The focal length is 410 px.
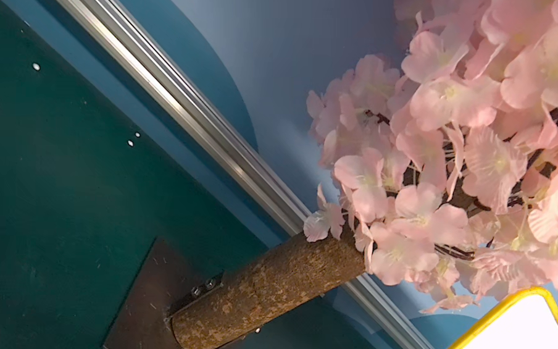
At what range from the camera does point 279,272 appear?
321mm

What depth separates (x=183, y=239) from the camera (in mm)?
458

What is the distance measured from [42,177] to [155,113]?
0.494 feet

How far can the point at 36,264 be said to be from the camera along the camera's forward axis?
1.026 ft

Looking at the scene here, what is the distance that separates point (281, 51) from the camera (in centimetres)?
46.8

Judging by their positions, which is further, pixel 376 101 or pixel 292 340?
pixel 292 340

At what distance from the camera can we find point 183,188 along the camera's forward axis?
1.647ft

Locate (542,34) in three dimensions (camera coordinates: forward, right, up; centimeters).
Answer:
(19.9, 11.1, 5.2)

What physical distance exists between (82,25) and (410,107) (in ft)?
1.05

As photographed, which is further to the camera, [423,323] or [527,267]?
[423,323]

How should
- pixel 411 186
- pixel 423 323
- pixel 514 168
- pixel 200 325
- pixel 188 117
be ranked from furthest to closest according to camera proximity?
pixel 423 323 → pixel 188 117 → pixel 200 325 → pixel 411 186 → pixel 514 168

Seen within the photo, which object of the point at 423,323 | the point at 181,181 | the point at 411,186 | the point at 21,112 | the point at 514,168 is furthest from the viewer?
the point at 423,323

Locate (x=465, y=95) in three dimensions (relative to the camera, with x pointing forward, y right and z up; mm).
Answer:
(219, 90, 33)

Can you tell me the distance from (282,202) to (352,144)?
269mm

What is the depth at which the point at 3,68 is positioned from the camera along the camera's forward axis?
1.279 feet

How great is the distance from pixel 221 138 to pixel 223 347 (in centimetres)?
21.5

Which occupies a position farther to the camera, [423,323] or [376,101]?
[423,323]

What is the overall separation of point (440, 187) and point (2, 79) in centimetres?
37.1

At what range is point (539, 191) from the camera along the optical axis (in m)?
0.21

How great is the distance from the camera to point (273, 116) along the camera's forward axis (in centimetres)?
50.7

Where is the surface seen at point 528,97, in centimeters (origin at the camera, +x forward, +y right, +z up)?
(20.8, 11.4, 3.0)

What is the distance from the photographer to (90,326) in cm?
31.8

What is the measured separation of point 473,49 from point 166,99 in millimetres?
314
